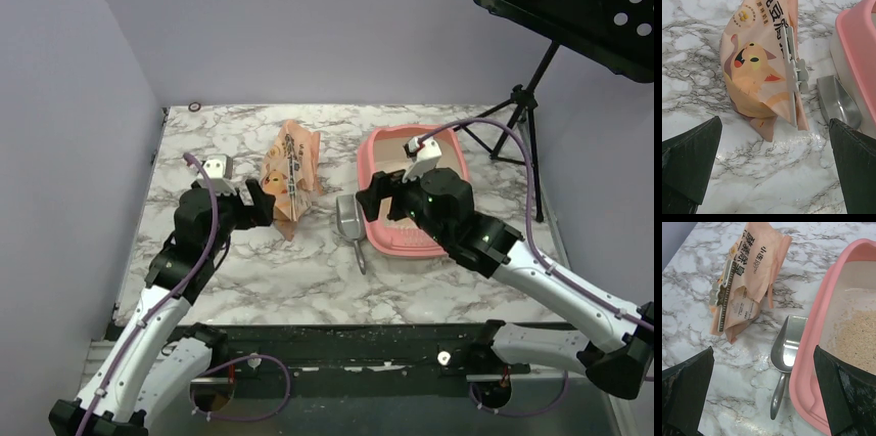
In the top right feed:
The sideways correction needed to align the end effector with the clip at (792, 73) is 2.0 cm to the right.
